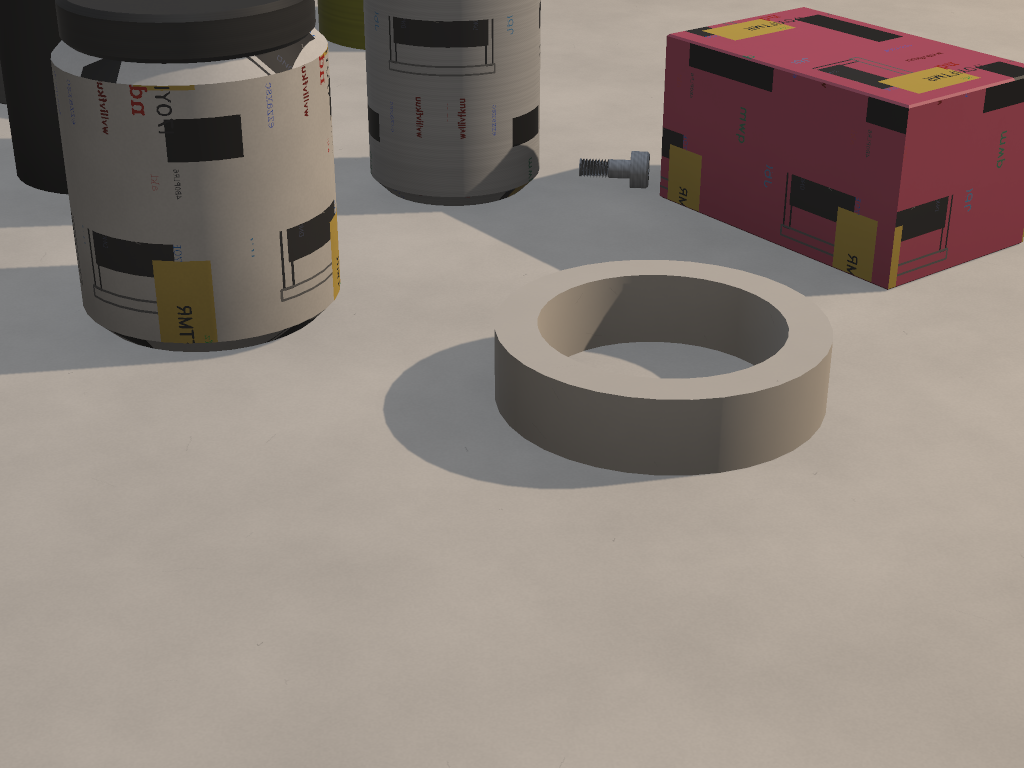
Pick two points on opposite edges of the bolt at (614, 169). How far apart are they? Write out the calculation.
Actual size ≈ 2.9 cm
Edge pixels: (579, 169), (648, 169)
Size in the image = 648 − 579 = 69 px
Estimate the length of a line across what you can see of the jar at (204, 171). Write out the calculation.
Actual size ≈ 8.5 cm
Edge pixels: (67, 179), (333, 165)
Size in the image = √((333 − 67)² + (179 − 165)²) = 266 px
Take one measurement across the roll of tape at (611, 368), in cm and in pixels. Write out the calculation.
Actual size ≈ 9.8 cm
Edge pixels: (495, 368), (829, 368)
Size in the image = 829 − 495 = 334 px
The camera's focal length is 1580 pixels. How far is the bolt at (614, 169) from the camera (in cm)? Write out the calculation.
Depth = focal length × actual size ÷ size in the image = 1580 × 2.9 ÷ 69 = 66.4 cm
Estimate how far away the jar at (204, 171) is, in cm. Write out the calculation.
Depth = focal length × actual size ÷ size in the image = 1580 × 8.5 ÷ 266 = 50.5 cm
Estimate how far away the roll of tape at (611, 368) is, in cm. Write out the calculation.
Depth = focal length × actual size ÷ size in the image = 1580 × 9.8 ÷ 334 = 46.4 cm
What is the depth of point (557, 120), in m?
0.745
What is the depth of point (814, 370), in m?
0.454
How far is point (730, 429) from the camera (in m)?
0.442
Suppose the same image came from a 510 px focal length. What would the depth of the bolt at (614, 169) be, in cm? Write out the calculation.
Depth = focal length × actual size ÷ size in the image = 510 × 2.9 ÷ 69 = 21.4 cm
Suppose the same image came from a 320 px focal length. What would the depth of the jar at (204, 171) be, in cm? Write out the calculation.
Depth = focal length × actual size ÷ size in the image = 320 × 8.5 ÷ 266 = 10.2 cm
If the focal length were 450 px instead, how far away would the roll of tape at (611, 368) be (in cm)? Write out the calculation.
Depth = focal length × actual size ÷ size in the image = 450 × 9.8 ÷ 334 = 13.2 cm
